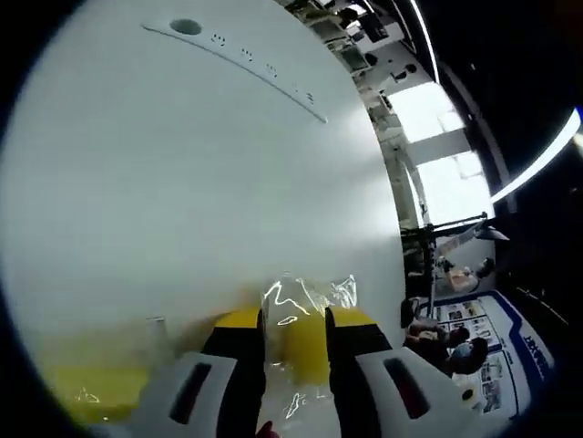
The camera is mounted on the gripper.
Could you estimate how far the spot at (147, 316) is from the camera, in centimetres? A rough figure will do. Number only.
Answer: 7
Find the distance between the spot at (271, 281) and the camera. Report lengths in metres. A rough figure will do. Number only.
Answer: 0.14
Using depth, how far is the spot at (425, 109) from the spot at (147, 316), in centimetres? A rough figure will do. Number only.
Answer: 576
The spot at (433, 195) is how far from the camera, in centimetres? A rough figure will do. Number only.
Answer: 363
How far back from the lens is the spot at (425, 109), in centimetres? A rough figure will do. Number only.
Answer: 357
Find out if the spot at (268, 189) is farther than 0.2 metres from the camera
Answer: No
